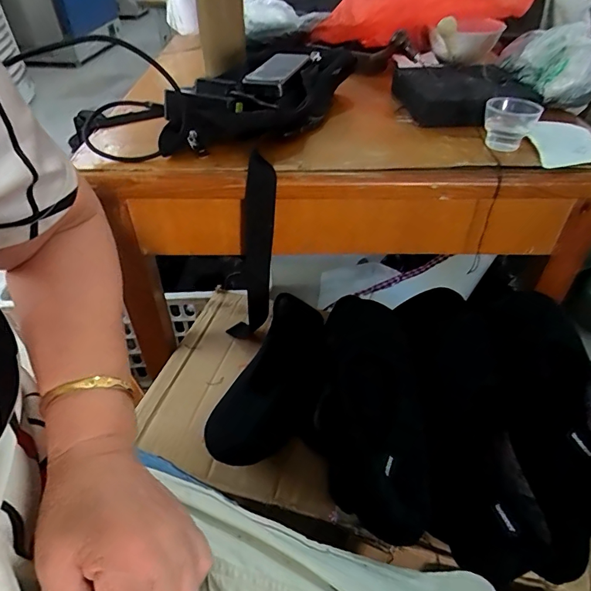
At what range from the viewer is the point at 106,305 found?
0.33 m

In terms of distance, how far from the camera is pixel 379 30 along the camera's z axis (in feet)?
2.25

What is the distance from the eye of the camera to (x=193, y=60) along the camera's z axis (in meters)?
0.92

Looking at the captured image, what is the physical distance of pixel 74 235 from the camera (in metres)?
0.33

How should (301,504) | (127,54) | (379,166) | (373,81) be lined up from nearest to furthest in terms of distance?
1. (379,166)
2. (301,504)
3. (373,81)
4. (127,54)

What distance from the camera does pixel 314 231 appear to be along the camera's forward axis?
1.678 feet

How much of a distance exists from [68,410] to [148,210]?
0.27m

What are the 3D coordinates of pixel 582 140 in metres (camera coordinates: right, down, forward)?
(0.337, -0.182, 0.509)

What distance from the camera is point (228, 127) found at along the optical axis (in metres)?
0.46

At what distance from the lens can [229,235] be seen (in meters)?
0.53

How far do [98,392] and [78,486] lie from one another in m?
0.06

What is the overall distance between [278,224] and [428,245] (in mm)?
181

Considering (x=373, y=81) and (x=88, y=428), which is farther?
(x=373, y=81)

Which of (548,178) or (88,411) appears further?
(548,178)

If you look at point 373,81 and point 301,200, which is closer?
point 301,200

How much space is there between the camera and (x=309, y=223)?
19.66 inches

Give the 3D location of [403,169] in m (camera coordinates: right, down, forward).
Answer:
(0.110, -0.129, 0.444)

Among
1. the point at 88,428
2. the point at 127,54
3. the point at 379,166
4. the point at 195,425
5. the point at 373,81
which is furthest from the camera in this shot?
the point at 127,54

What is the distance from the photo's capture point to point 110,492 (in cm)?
25.3

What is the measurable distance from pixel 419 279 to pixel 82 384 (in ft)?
2.71

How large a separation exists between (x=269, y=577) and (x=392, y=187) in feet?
1.18

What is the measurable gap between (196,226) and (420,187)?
0.26 m

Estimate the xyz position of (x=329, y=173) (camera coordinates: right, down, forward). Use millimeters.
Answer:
(35, -127, 453)
